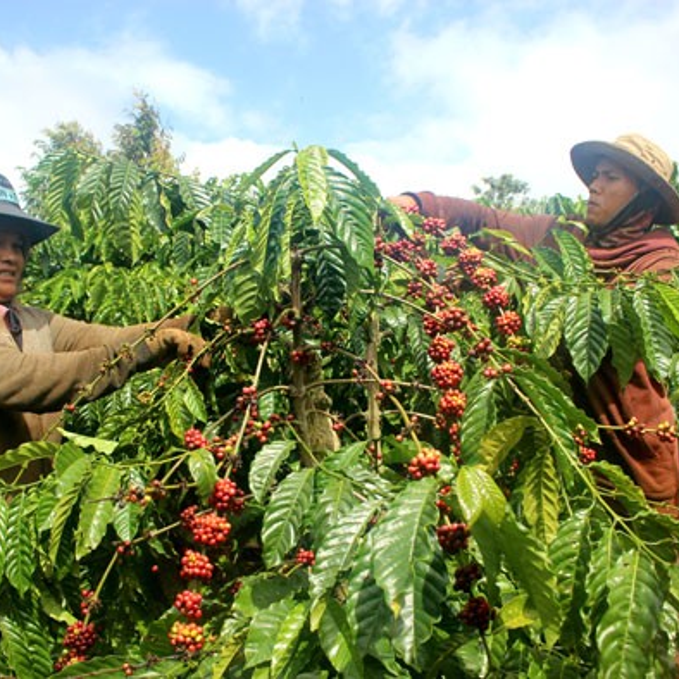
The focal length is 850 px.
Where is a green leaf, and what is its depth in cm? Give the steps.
Pixel: (411, 566)
Opposite edges: (411, 483), (412, 664)
Apparent span = √((412 - 411)² + (664 - 483)²) = 181 px
Physical span ≈ 20.1 cm
Distance from the camera = focal length × physical span / apparent span = 850 × 20.1 / 181 = 94.4 cm
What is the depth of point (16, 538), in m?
1.259
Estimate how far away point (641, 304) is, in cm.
136.7
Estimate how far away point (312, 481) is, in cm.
119.6
